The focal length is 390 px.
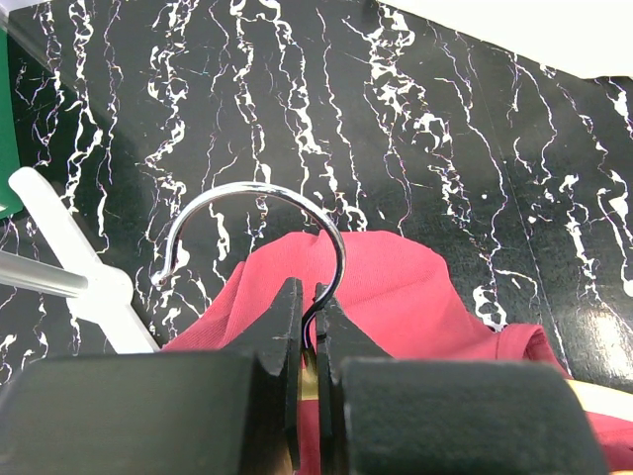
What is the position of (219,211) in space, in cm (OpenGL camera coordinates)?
(-10.7, 3.2, -41.8)

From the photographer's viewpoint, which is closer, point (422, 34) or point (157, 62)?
point (422, 34)

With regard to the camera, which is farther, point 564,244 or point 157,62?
point 157,62

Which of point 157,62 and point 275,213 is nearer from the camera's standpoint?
point 275,213

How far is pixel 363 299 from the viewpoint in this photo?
313 mm

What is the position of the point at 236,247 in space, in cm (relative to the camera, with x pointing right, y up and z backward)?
(-8.5, -0.7, -40.4)

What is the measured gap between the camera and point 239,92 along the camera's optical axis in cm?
45.5

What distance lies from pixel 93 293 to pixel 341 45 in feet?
1.255

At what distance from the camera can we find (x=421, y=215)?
384 mm

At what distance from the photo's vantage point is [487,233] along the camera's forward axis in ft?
1.215

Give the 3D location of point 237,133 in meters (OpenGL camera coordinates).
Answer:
(-0.091, 0.124, -0.440)

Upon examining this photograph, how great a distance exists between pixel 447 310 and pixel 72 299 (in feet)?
1.139

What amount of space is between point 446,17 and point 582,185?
23.7 centimetres

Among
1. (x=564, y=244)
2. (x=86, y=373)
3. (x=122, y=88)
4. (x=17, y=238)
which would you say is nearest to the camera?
(x=86, y=373)

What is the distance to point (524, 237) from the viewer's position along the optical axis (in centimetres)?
36.4

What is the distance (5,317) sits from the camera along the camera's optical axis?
1.383 feet

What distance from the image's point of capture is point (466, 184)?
1.266 ft

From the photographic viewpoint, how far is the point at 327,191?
405mm

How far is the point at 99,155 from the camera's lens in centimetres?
46.0

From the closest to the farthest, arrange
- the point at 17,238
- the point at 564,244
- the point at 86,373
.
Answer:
the point at 86,373, the point at 564,244, the point at 17,238

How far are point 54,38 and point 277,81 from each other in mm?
333

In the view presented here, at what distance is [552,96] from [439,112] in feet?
0.379

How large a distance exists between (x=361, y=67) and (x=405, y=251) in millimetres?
237
